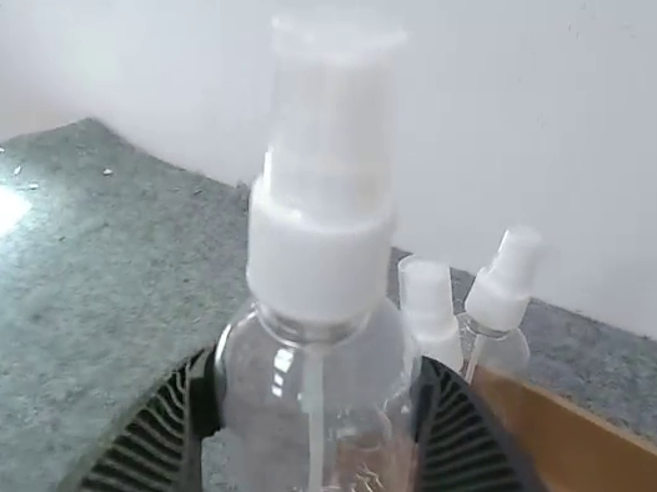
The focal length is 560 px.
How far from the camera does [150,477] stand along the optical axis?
89 mm

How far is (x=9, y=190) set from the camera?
2.034 ft

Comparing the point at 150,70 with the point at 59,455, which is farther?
the point at 150,70

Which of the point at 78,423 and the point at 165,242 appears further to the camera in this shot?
the point at 165,242

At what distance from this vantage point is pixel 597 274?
1.608 ft

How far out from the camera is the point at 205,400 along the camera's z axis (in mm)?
115

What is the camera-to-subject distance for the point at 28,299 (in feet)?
1.589

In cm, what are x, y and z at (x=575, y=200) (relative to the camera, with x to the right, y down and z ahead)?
(20.5, -3.8, 47.1)

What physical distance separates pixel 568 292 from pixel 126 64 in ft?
1.840

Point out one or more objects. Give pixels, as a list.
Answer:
- clear bottle (316, 453)

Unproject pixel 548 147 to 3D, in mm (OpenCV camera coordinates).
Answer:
(180, -80, 462)

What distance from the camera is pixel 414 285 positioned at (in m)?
0.243

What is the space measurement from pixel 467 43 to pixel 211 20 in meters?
0.272

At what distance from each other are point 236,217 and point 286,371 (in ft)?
1.651

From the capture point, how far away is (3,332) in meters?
0.451

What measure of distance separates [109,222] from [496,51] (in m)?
0.398

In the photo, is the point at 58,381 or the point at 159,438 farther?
the point at 58,381

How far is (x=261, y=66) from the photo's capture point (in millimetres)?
589
